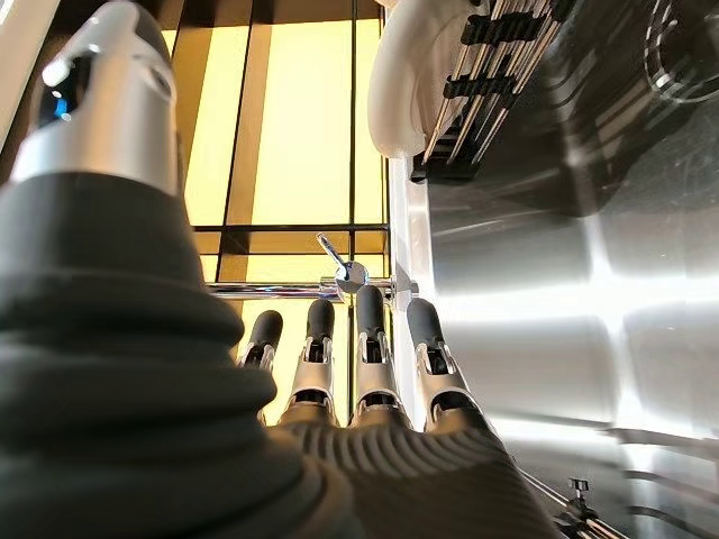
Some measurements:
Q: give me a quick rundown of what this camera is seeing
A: A robotic hand with dark fingertips and a ribbed dark covering fills the lower left of the view. Behind it are bright yellow panels with dark dividing lines and a chrome fixture with a small lever. A shiny reflective surface takes up the right side, with a white rounded object and some thin rods near the top.
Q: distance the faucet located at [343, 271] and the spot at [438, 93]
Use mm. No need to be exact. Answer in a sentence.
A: Between the faucet located at [343, 271] and the spot at [438, 93], the distance is 212 mm.
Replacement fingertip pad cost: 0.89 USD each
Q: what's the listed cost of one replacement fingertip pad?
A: It's listed at 0.89 USD each.
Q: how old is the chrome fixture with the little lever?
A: Can't tell from the photo
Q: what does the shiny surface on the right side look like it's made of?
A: Brushed metal, likely stainless steel
